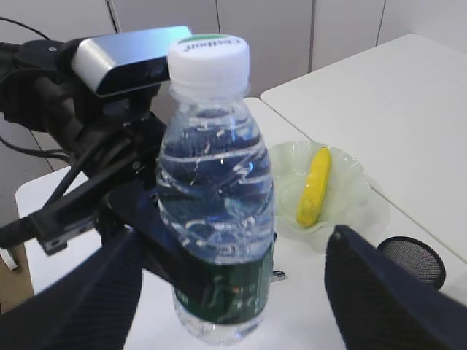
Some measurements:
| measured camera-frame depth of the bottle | 0.188 m |
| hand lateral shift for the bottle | 0.007 m to the left |
